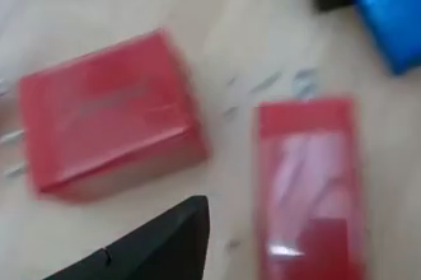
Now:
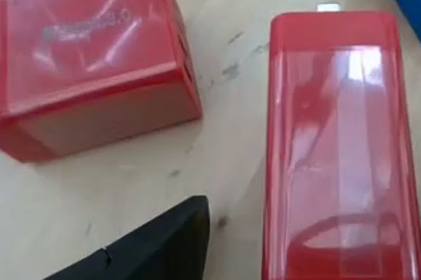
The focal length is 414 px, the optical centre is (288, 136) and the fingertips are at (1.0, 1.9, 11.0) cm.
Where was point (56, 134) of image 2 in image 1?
[99, 185]
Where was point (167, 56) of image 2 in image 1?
[177, 122]
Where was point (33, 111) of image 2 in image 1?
[82, 173]
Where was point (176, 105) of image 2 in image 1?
[188, 153]
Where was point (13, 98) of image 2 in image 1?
[66, 164]
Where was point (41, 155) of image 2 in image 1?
[87, 200]
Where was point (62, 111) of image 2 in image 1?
[104, 172]
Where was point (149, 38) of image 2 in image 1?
[162, 107]
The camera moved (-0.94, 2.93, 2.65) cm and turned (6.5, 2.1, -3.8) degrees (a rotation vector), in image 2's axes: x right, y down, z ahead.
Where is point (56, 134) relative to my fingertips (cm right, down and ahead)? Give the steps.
Match in image 1: (99, 185)
Lens distortion: small
With the camera's turn undone = (99, 185) rotated by (-6.5, -2.1, 3.8) degrees = (72, 221)
Shift in y = 221 − 134 = 87 px
Pixels from centre = 221 − 136 = 85 px
Depth = (focal length × move down − pixels from centre × move ahead) / shift = (414 × 2.93 − 85 × 2.65) / 87 = (1213.02 − 225.25) / 87 = 987.77 / 87 = 11.4 cm
Right of the camera = (x − centre x) × depth / focal length = (56 − 288) × 11.4 / 414 = -6.4 cm
Down from the camera = (y − centre y) × depth / focal length = (134 − 136) × 11.4 / 414 = -0.1 cm
From the fingertips = (right, down, depth) − fingertips = (-6.4, -0.1, 11.4) − (1.0, 1.9, 11.0) = (-7.4, -2.0, 0.4) cm
Between the fingers? no
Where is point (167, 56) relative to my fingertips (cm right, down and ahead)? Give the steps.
Match in image 1: (177, 122)
Lens distortion: small
With the camera's turn undone = (177, 122) rotated by (-6.5, -2.1, 3.8) degrees = (160, 161)
Shift in y = 161 − 56 = 105 px
Pixels from centre = 161 − 136 = 25 px
Depth = (focal length × move down − pixels from centre × move ahead) / shift = (414 × 2.93 − 25 × 2.65) / 105 = (1213.02 − 66.25) / 105 = 1146.77 / 105 = 10.9 cm
Right of the camera = (x − centre x) × depth / focal length = (167 − 288) × 10.9 / 414 = -3.2 cm
Down from the camera = (y − centre y) × depth / focal length = (56 − 136) × 10.9 / 414 = -2.1 cm
From the fingertips = (right, down, depth) − fingertips = (-3.2, -2.1, 10.9) − (1.0, 1.9, 11.0) = (-4.2, -4.0, -0.1) cm
Between the fingers? no
